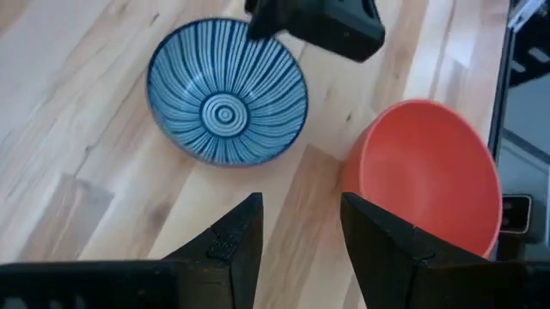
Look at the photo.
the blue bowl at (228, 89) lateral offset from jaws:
Left: 5.5 centimetres.
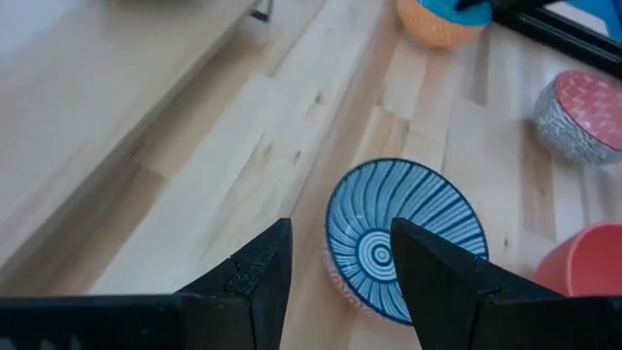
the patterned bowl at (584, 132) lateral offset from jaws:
Right: 27.5 centimetres.
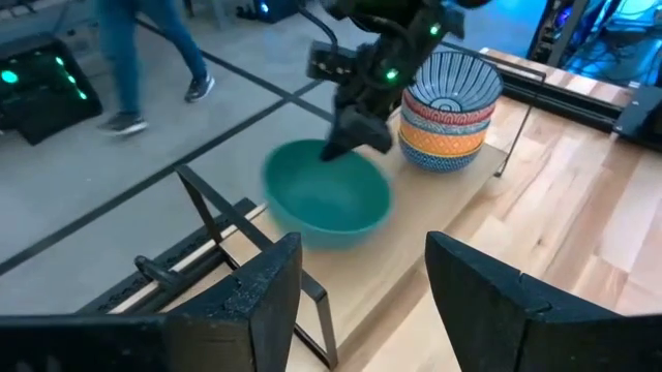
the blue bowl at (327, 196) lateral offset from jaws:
Left: 1.9 centimetres.
